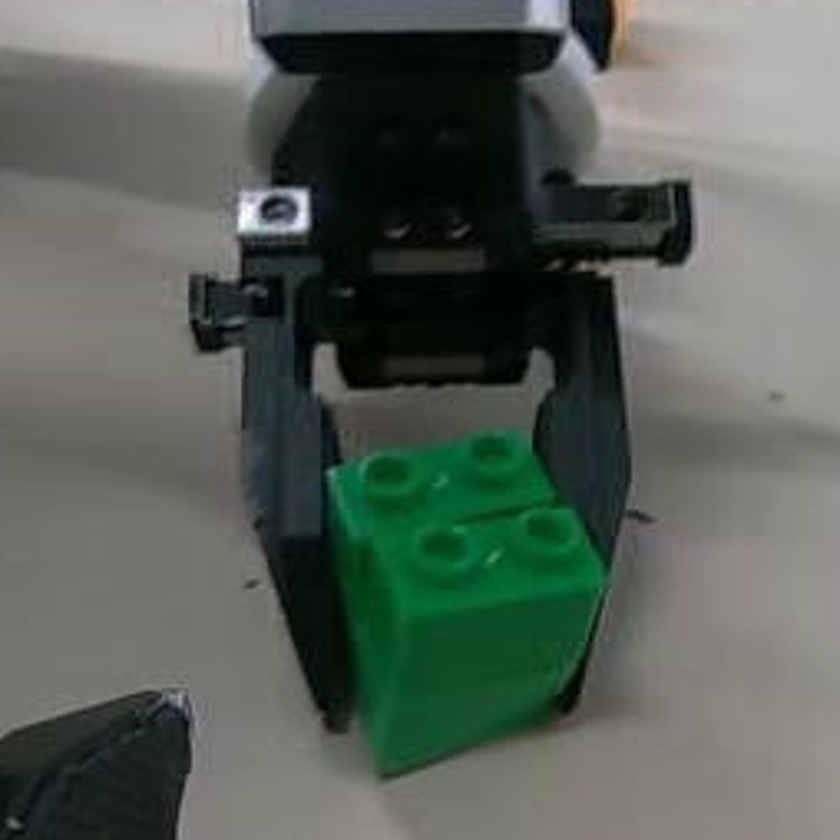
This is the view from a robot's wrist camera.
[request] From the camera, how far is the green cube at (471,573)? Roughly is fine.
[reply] It's roughly 0.18 m from the lens.
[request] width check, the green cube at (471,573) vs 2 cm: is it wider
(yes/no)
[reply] Yes
